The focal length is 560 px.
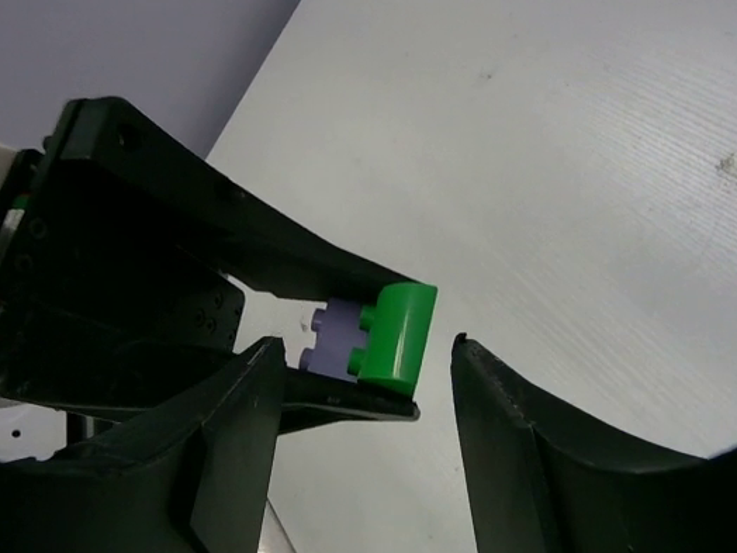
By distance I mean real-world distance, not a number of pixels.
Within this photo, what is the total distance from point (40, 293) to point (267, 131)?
1.644 feet

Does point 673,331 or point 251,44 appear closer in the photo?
point 673,331

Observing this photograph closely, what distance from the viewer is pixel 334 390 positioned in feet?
0.561

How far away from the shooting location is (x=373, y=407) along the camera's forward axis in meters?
0.176

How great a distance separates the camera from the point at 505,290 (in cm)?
40.3

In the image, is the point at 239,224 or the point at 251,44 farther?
the point at 251,44

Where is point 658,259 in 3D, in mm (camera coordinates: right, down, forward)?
(180, -10, 343)

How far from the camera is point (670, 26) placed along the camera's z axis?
14.30 inches

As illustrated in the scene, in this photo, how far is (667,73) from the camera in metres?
0.359

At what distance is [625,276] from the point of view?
0.353 metres

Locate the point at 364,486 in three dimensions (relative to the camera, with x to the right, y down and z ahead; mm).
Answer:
(-3, 169, 447)

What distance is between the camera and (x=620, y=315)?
1.151 feet

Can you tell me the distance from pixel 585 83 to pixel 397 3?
222 mm

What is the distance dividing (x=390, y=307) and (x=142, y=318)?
0.255 feet

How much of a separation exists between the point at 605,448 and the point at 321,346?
13.3cm

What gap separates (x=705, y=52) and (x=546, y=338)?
0.209 m

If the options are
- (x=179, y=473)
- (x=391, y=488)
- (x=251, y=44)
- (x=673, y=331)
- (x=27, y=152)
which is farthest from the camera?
(x=251, y=44)

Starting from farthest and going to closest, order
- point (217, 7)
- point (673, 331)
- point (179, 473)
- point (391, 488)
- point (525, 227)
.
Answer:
point (217, 7), point (391, 488), point (525, 227), point (673, 331), point (179, 473)

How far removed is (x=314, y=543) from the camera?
0.468 m

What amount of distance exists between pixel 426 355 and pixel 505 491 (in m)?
0.348

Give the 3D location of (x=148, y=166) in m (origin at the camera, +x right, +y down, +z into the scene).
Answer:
(-0.061, -0.031, 0.153)

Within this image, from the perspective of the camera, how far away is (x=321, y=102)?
22.32 inches

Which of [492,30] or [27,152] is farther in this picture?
[492,30]
